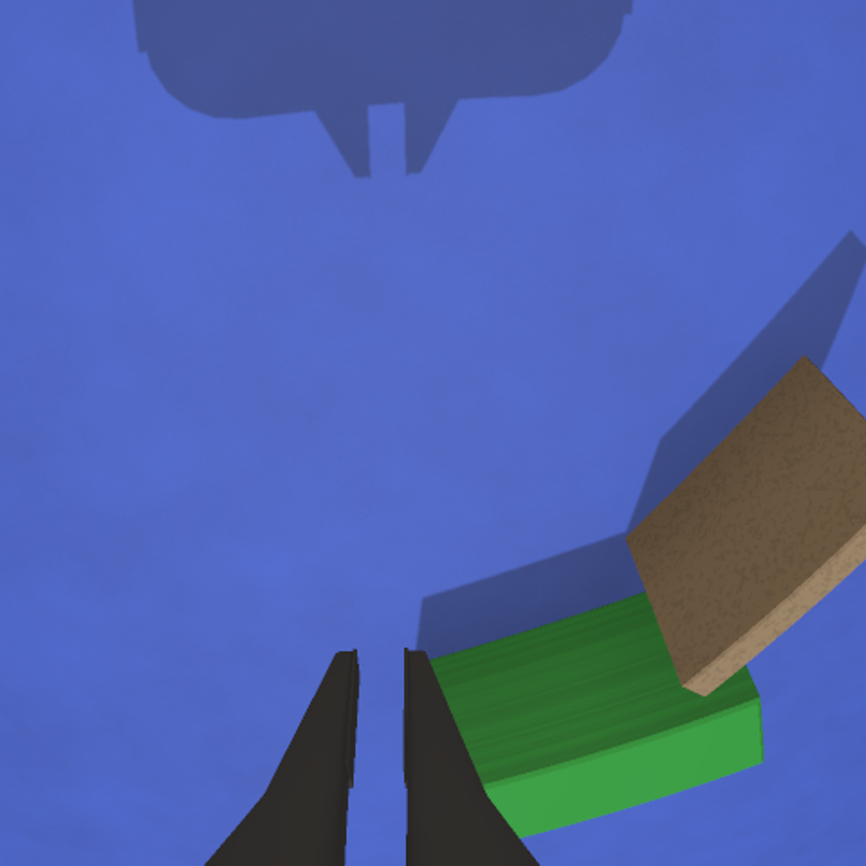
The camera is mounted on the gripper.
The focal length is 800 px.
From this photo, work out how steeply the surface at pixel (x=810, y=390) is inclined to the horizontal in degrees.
90 degrees
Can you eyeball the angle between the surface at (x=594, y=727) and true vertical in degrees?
0 degrees
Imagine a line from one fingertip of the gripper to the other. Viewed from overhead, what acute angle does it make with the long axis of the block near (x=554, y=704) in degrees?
19 degrees
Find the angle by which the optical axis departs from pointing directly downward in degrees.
33 degrees
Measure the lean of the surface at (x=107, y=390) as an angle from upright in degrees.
90 degrees
